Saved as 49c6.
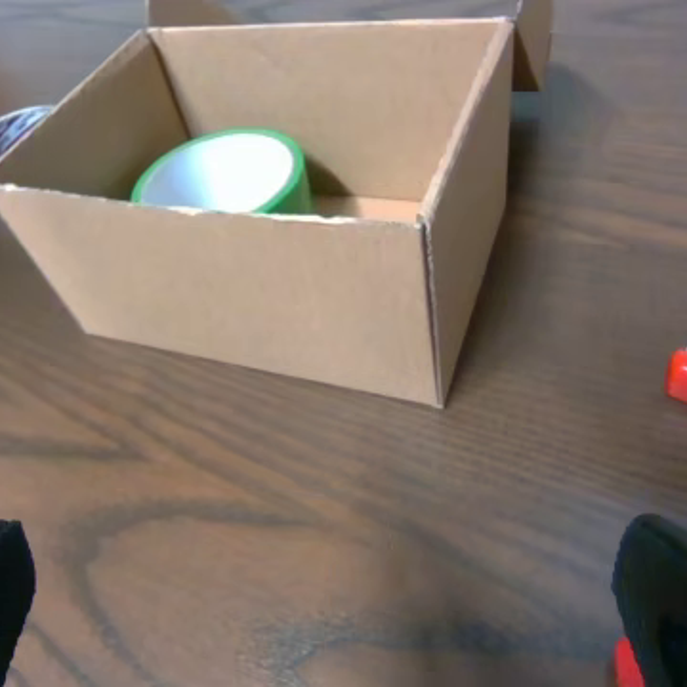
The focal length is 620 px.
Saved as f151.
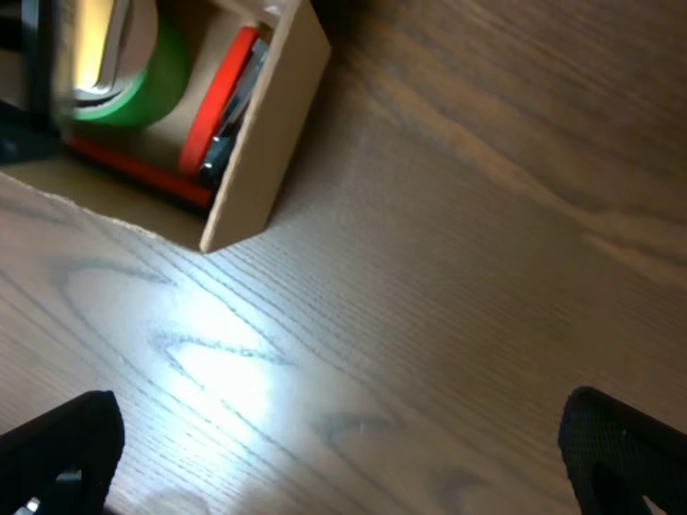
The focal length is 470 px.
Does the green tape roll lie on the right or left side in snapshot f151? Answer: Left.
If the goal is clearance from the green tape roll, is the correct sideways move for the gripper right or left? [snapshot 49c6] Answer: Right.
